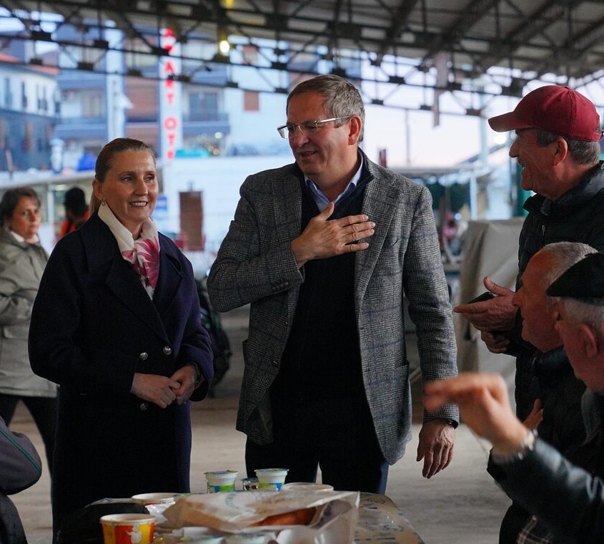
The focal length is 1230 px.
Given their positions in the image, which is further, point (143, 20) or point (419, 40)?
point (143, 20)

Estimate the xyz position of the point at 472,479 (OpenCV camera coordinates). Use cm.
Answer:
(94, 115, 680)

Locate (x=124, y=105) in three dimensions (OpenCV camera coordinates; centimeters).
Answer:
(-488, -456, 3390)

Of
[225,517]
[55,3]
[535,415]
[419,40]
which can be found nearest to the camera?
[225,517]

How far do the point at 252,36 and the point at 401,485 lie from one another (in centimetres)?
1392

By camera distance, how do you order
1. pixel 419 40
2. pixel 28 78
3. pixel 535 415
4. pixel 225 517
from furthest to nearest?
1. pixel 28 78
2. pixel 419 40
3. pixel 535 415
4. pixel 225 517

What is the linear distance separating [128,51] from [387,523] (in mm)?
15822

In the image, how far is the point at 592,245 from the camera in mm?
3351

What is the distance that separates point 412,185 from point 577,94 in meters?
0.54

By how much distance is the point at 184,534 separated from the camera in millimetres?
2380

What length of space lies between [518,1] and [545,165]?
49.6 feet

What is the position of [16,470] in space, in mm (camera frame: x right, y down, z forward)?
(-567, 395, 2446)

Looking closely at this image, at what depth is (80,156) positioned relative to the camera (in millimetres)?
42532

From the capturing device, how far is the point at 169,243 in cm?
374

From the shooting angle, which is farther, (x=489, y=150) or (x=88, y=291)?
(x=489, y=150)

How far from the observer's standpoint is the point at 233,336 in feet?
50.2

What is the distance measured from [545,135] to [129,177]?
1.19 metres

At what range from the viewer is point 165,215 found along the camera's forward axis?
2823 cm

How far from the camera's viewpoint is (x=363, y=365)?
128 inches

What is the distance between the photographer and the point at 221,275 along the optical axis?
11.1 feet

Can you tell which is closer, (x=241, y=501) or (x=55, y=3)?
(x=241, y=501)

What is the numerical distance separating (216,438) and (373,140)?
76.8 ft

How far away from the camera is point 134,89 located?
167ft
